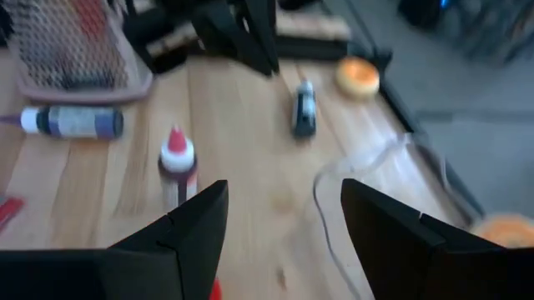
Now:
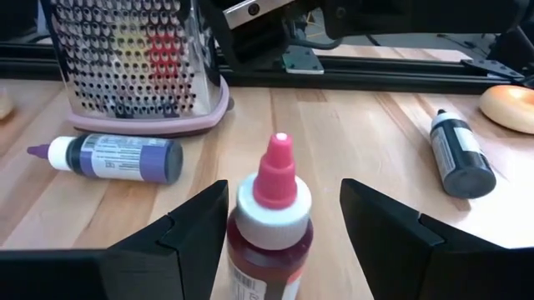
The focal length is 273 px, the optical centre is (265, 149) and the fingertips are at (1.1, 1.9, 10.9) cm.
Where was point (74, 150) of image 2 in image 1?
[43, 120]
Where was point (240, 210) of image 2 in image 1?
[162, 156]
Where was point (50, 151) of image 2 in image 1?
[22, 120]
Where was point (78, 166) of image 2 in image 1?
[48, 131]
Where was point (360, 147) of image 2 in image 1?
[247, 106]
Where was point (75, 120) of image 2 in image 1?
[30, 93]
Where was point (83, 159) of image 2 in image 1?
[52, 127]
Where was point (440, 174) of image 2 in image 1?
[291, 124]
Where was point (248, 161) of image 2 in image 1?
[170, 119]
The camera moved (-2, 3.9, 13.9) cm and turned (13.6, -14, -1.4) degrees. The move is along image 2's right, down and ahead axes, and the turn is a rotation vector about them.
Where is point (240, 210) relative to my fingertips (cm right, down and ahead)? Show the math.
In image 1: (162, 156)
Lens distortion: small, but the shift is too small to rely on once the turn is undone
Depth ≈ 9.1 cm
Right of the camera = (x - centre x) * depth / focal length = (240 - 265) * 9.1 / 273 = -0.8 cm
Down from the camera = (y - centre y) * depth / focal length = (210 - 149) * 9.1 / 273 = 2.0 cm
Offset = (right, down, depth) - fingertips = (-0.8, 2.0, 9.1) - (1.1, 1.9, 10.9) = (-1.9, 0.1, -1.8) cm
Between the fingers? yes
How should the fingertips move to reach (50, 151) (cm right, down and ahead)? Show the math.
In image 1: (22, 120)
Lens distortion: small
With the camera's turn undone = (22, 120) rotated by (-13.6, 14, 1.4) degrees = (122, 181)
Shift in x = 122 - 50 = 72 px
Pixels from centre = 122 - 265 = -143 px
Depth = (focal length * move right - pixels from centre * move ahead) / shift = (273 * (-2) - (-143) * 13.9) / 72 = (-546 - (-1987.7)) / 72 = 1441.7 / 72 = 20.0 cm
Right of the camera ≈ -15.9 cm
Down from the camera ≈ 0.1 cm
Offset = (right, down, depth) - fingertips = (-15.9, 0.1, 20.0) - (1.1, 1.9, 10.9) = (-17.0, -1.8, 9.1) cm
Between the fingers? no
